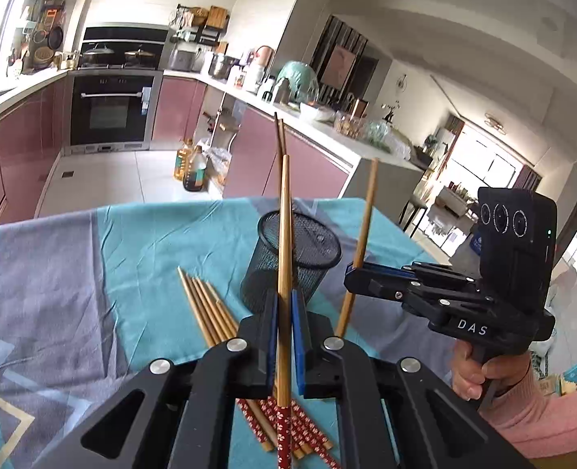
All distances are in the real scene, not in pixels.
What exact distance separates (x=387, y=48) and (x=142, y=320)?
4989 mm

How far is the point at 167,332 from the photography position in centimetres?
20.7

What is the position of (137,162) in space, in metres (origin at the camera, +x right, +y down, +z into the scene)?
(-1.330, -0.631, 1.840)

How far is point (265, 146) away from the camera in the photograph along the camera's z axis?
1192mm

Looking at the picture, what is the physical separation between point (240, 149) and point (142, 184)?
2.822 ft

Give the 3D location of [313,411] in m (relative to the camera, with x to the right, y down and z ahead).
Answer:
(0.025, 0.167, 0.192)

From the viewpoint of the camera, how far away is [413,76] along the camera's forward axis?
3998 millimetres

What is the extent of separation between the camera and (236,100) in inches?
57.66

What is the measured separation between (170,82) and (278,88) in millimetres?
1220

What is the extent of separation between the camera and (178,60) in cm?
174.5

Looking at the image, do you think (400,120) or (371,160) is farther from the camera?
(400,120)

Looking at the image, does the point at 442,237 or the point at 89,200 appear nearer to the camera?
the point at 89,200

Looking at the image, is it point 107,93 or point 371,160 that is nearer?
point 371,160

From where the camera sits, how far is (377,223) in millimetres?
573

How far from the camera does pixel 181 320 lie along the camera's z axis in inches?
8.81

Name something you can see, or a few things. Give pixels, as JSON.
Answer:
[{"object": "black mesh cup", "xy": [301, 249]}]

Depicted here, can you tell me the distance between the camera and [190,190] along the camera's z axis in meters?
1.765

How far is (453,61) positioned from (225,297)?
4.153 meters
